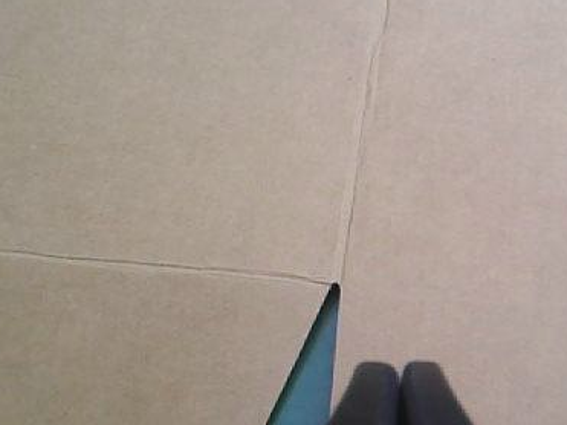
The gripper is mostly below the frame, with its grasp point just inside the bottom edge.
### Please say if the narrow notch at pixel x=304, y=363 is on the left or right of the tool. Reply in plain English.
Aligning the TCP with the narrow notch at pixel x=304, y=363 requires a shift to the left.

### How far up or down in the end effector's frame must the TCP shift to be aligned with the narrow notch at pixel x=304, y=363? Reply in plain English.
For the arm to point straight at the narrow notch at pixel x=304, y=363, its up/down shift in the gripper's own frame is 51 mm down.

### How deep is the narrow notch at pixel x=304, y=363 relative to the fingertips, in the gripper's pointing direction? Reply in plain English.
The approach-axis offset between the TCP and the narrow notch at pixel x=304, y=363 is 98 mm.

